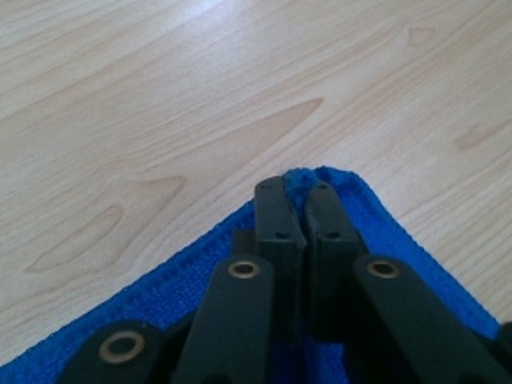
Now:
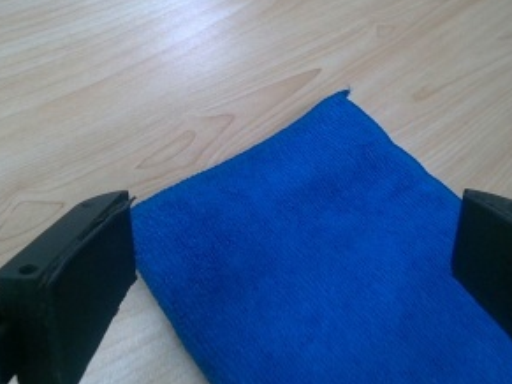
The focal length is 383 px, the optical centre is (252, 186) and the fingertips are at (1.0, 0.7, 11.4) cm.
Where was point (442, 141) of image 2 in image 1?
[498, 220]
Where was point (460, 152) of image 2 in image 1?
out of view
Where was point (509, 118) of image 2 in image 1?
out of view
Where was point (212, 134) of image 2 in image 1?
[148, 211]
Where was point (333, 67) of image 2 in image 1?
[341, 96]
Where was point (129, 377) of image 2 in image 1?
out of view
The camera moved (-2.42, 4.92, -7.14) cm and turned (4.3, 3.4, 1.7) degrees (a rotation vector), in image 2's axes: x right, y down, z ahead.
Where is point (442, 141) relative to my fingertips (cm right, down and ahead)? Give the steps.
Match in image 1: (498, 220)
Lens distortion: small
With the camera's turn undone = (498, 220) rotated by (-4.3, -3.4, -1.7) degrees = (470, 241)
Disparity in y = 241 - 141 = 100 px
Pixels from centre = 241 - 186 = 55 px
Depth = (focal length · move down - pixels from centre · move ahead) / disparity = (383 · 4.92 - 55 · (-7.14)) / 100 = (1884.36 - (-392.7)) / 100 = 2277.06 / 100 = 22.8 cm
Right of the camera = (x - centre x) · depth / focal length = (442 - 252) · 22.8 / 383 = 11.3 cm
Down from the camera = (y - centre y) · depth / focal length = (141 - 186) · 22.8 / 383 = -2.7 cm
Offset = (right, down, depth) - fingertips = (11.3, -2.7, 22.8) - (1.0, 0.7, 11.4) = (10.3, -3.4, 11.4) cm
Between the fingers? no
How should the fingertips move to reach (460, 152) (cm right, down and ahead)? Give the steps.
Match in image 1: out of view, so can't triangulate
Depth by eye ≈ 22.5 cm
Right of the camera = (x - centre x) · depth / focal length = (460 - 252) · 22.5 / 383 = 12.2 cm
Down from the camera = (y - centre y) · depth / focal length = (152 - 186) · 22.5 / 383 = -2.0 cm
Offset = (right, down, depth) - fingertips = (12.2, -2.0, 22.5) - (1.0, 0.7, 11.4) = (11.2, -2.7, 11.1) cm
Between the fingers? no
